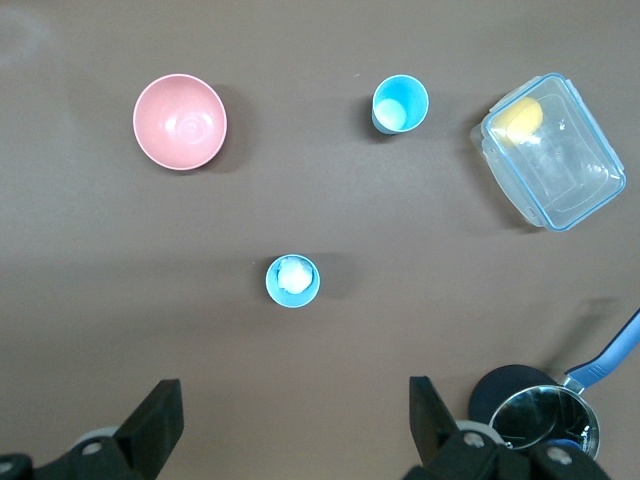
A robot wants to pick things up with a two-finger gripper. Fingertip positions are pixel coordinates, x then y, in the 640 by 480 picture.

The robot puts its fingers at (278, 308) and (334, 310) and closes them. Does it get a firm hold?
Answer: No

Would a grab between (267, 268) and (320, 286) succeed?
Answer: Yes

